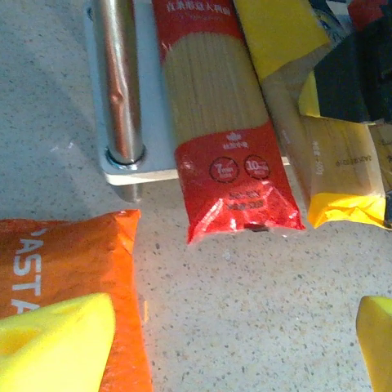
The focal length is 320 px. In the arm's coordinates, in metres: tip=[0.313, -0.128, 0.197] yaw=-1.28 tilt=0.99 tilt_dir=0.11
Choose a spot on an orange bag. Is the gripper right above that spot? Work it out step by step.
Orange bag: pixel (51, 261)
Spot straight below the gripper: (173, 346)
Gap right in the image ≈ -0.090 m
Gap up in the image ≈ 0.047 m
Image right, in the arm's axes = (cos(yaw), sin(yaw)) = (cos(-1.28), sin(-1.28)) = (0.287, -0.958)
Image up, in the arm's axes = (-sin(yaw), cos(yaw)) = (0.958, 0.287)
Move = gap right × image right + gap up × image up = -0.090 × (0.287, -0.958) + 0.047 × (0.958, 0.287) = (0.019, 0.100) m
Target = tip + move = (0.313, -0.128) + (0.019, 0.100) = (0.332, -0.028) m
Length of the move = √(0.019² + 0.100²) = 0.102 m
Lined up (within 0.02 m)? 0.102 ≥ 0.02, so no
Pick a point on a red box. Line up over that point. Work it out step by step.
Red box: pixel (223, 139)
Spot straight below the gripper: (173, 346)
Gap right in the image ≈ 0.015 m
Gap up in the image ≈ 0.133 m
Image right, in the arm's axes = (cos(yaw), sin(yaw)) = (cos(-1.28), sin(-1.28)) = (0.287, -0.958)
Image up, in the arm's axes = (-sin(yaw), cos(yaw)) = (0.958, 0.287)
Move = gap right × image right + gap up × image up = 0.015 × (0.287, -0.958) + 0.133 × (0.958, 0.287) = (0.132, 0.024) m
Target = tip + move = (0.313, -0.128) + (0.132, 0.024) = (0.445, -0.104) m
Length of the move = √(0.132² + 0.024²) = 0.134 m
Lined up already (within 0.02 m)? 0.134 ≥ 0.02, so no
